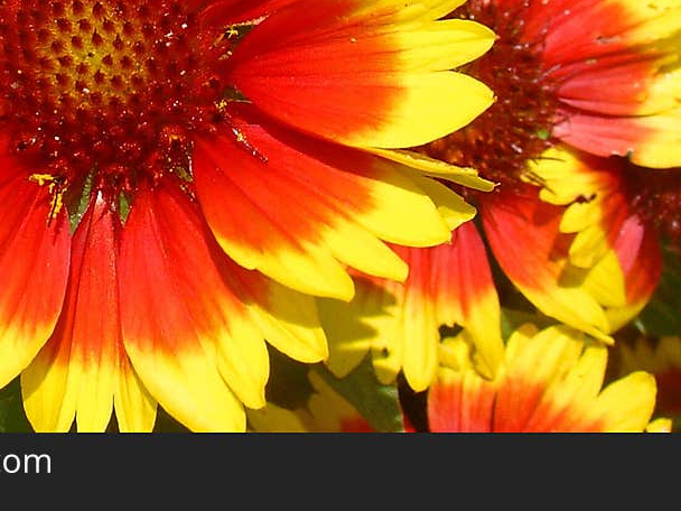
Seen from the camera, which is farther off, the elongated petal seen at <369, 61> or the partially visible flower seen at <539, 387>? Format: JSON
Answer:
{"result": "partially visible flower"}
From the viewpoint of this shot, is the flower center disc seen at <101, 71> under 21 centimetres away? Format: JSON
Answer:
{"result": true}
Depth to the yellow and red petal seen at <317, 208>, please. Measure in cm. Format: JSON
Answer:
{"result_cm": 15.0}
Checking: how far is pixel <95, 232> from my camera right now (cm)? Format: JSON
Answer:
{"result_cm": 16.2}
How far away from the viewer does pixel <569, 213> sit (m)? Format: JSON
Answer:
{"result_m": 0.186}
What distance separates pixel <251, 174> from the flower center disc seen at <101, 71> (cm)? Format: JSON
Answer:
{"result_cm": 1.9}
